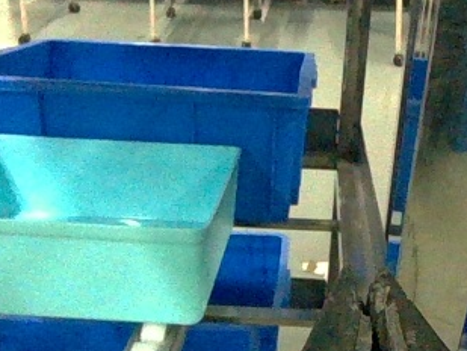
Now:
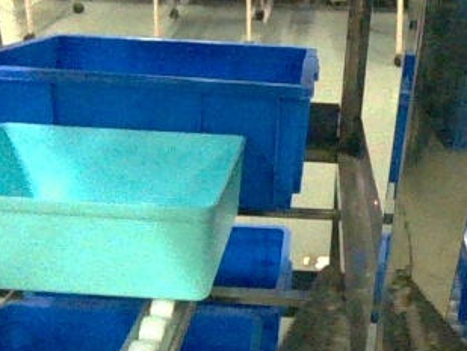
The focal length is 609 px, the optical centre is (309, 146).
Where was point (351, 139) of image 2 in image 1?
[350, 147]
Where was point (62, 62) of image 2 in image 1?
[50, 71]
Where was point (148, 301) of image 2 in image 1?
[139, 325]
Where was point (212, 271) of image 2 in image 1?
[206, 291]
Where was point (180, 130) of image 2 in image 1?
[173, 141]
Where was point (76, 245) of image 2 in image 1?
[62, 268]
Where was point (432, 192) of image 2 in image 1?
[441, 229]
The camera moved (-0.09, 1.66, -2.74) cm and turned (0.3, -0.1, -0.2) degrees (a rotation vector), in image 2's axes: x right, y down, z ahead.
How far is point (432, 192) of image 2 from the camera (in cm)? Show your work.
Same point in image 1: (441, 229)
Lens distortion: small
Without the rotation = (441, 229) rotated by (-0.3, 0.1, 0.2) degrees = (442, 233)
Disparity in y = 233 - 192 = 41 px
Pixels from centre = 233 - 146 = 87 px
Depth = (focal length * move down - pixels from centre * move ahead) / disparity = (609 * 1.66 - 87 * (-2.74)) / 41 = (1010.94 - (-238.38)) / 41 = 1249.32 / 41 = 30.5 cm
